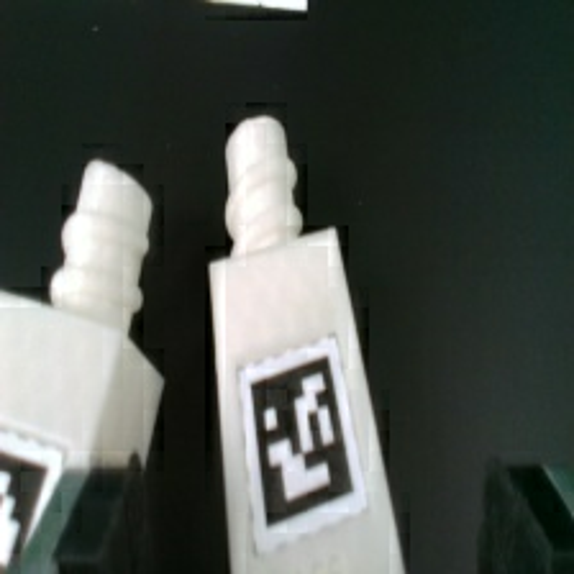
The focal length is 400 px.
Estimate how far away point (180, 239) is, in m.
0.152
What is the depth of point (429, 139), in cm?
17.3
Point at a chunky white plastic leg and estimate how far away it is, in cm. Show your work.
Pixel: (308, 488)
Edges: (218, 356), (356, 343)
Size in pixels = √((356 - 218)² + (356 - 343)²) = 139 px
True size ≈ 3.4 cm
Depth = focal length · true size / size in pixels = 400 · 3.4 / 139 = 9.8 cm
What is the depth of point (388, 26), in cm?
19.6
